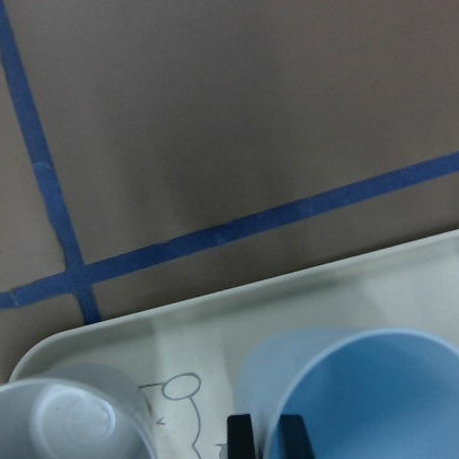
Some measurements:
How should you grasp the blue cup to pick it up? Gently pinch its wall at the rim
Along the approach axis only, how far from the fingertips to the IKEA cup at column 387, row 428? 0.046 metres.
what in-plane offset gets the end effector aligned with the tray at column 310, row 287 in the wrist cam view 0.029 metres to the right, then 0.037 metres up.
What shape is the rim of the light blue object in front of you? Its rim is round.
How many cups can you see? Two cups
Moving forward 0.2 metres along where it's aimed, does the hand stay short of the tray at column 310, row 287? No.
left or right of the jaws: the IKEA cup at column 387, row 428 Right.
